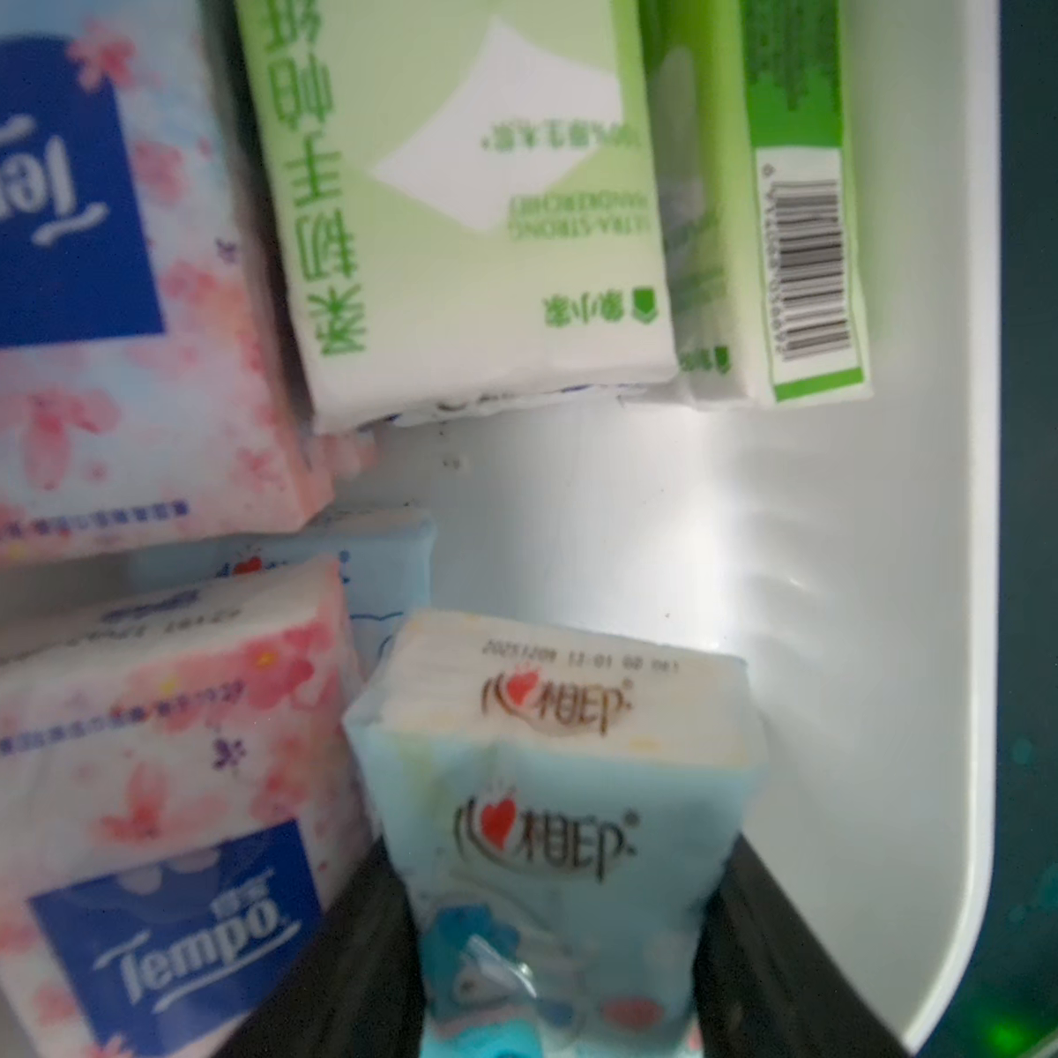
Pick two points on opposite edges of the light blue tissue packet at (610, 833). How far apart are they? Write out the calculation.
Actual size ≈ 4.1 cm
Edges: (381, 833), (739, 833)
Apparent size = 739 − 381 = 358 px
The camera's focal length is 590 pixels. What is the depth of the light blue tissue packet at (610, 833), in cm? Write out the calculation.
Distance = focal length × actual size ÷ apparent size = 590 × 4.1 ÷ 358 = 6.8 cm
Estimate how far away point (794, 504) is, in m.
0.137
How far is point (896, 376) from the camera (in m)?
0.102
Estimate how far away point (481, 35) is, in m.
0.071
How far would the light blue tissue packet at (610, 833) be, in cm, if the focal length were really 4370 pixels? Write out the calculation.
Distance = focal length × actual size ÷ apparent size = 4370 × 4.1 ÷ 358 = 50.0 cm
